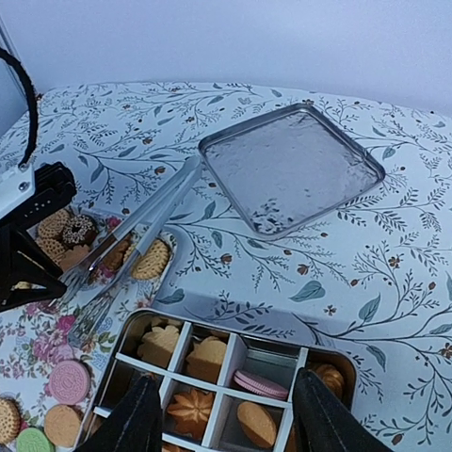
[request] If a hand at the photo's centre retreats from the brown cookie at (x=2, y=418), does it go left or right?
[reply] Right.
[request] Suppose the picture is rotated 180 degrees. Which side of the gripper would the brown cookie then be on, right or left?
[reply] Right.
